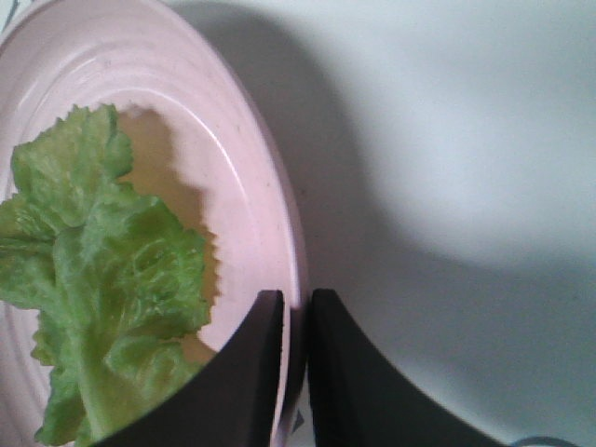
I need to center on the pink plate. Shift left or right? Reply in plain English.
For the pink plate, it's left.
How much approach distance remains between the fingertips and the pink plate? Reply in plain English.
Still 3.0 inches.
